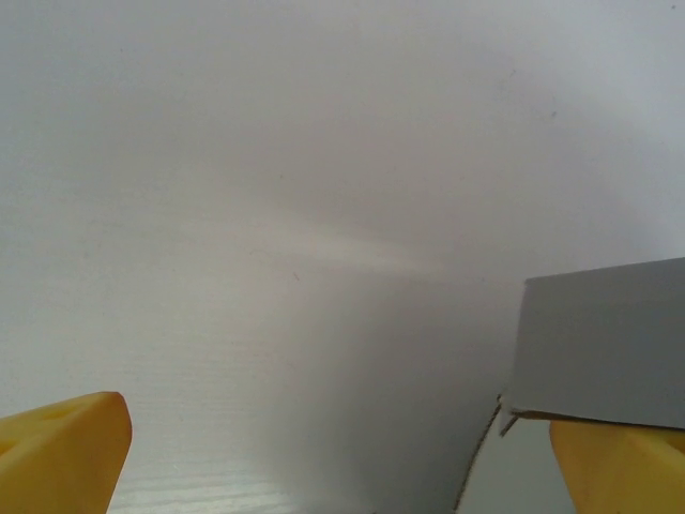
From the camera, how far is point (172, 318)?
6.3 inches
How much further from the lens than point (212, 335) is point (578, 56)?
3.9 inches
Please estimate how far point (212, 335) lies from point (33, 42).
4.8 inches
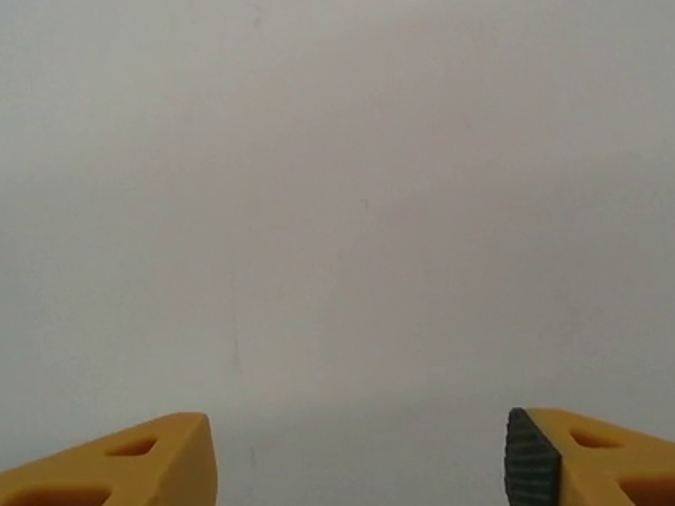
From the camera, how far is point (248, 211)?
9.3 inches
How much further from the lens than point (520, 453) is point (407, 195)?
4.6 inches
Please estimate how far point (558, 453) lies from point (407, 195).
5.5 inches
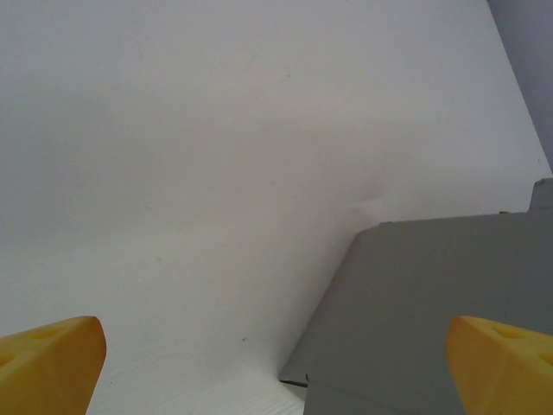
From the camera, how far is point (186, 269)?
9.3 inches
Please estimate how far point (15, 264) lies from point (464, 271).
10.2 inches
